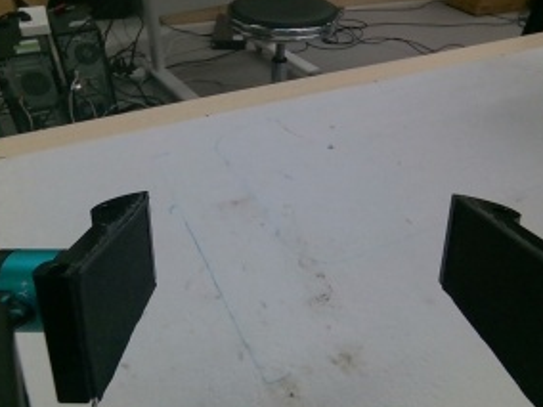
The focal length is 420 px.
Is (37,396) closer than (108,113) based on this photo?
Yes

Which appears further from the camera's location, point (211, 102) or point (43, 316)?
point (211, 102)

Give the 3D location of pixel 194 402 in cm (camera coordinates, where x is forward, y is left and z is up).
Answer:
(20.0, 3.8, -9.6)

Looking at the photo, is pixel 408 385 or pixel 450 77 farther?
pixel 450 77

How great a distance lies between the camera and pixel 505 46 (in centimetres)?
57.7

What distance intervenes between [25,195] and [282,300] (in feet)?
0.695

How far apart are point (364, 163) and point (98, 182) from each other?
0.711 feet

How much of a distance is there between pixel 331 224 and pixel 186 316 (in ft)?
0.392

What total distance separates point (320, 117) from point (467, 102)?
0.534 feet

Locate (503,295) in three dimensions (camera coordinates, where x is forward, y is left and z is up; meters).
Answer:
(0.086, -0.047, -0.019)

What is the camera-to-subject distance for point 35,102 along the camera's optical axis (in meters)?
1.286

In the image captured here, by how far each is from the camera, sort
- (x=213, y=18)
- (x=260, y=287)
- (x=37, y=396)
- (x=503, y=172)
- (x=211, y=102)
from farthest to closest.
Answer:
(x=213, y=18) > (x=211, y=102) > (x=503, y=172) > (x=260, y=287) > (x=37, y=396)

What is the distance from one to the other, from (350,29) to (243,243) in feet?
8.005

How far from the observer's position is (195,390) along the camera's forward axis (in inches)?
8.04

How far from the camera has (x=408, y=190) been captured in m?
0.328

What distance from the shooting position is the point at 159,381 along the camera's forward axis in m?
0.207

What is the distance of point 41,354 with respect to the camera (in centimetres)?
21.4

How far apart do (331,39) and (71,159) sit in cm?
222.6

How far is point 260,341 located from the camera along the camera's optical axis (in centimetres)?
22.6

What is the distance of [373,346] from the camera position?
22.6cm

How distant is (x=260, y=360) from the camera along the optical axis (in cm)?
21.7

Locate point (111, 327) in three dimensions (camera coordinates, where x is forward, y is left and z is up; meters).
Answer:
(0.075, 0.029, -0.023)

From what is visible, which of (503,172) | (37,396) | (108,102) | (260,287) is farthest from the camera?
(108,102)
